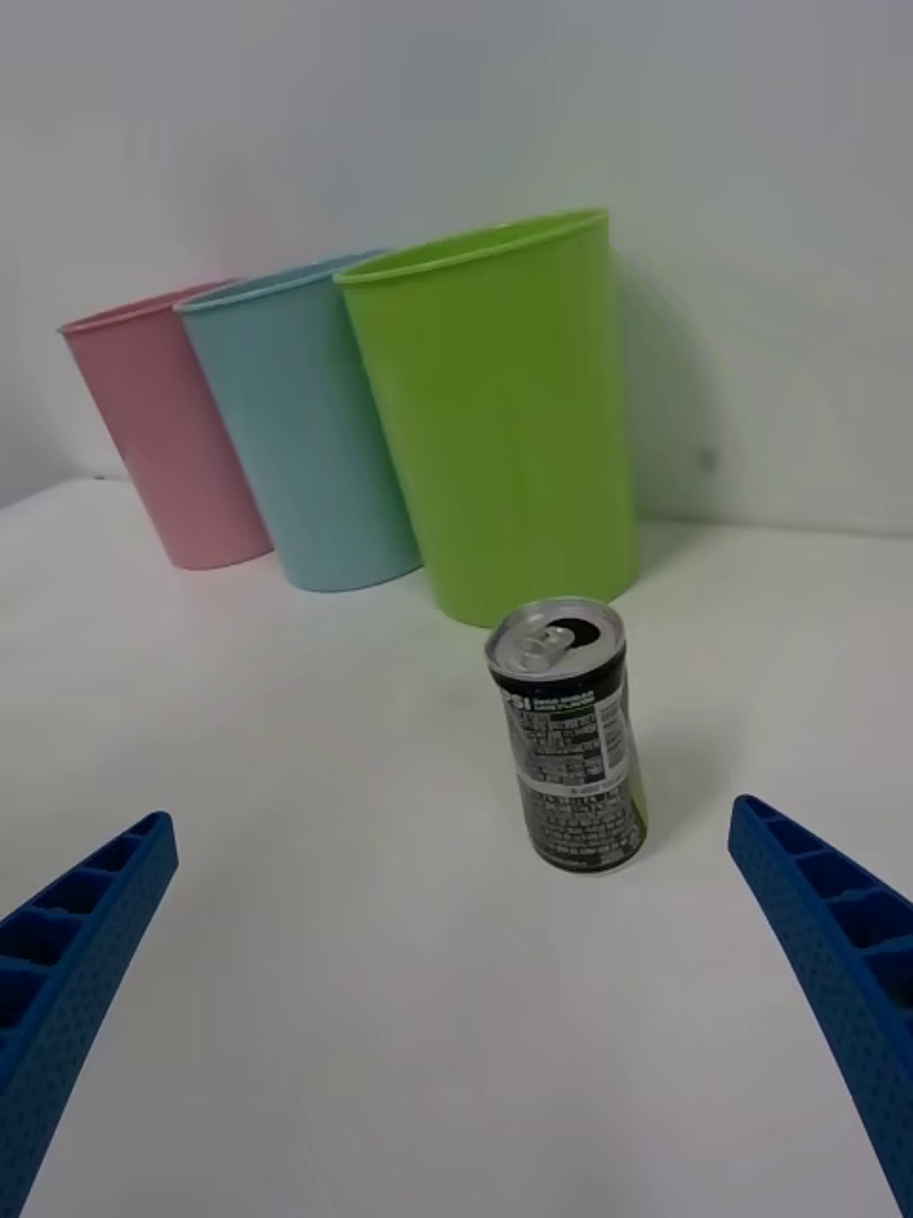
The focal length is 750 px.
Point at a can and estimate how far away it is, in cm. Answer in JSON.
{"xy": [563, 733], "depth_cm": 26.7}
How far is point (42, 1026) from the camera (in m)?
0.089
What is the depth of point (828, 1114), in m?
0.215
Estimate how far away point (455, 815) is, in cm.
35.1
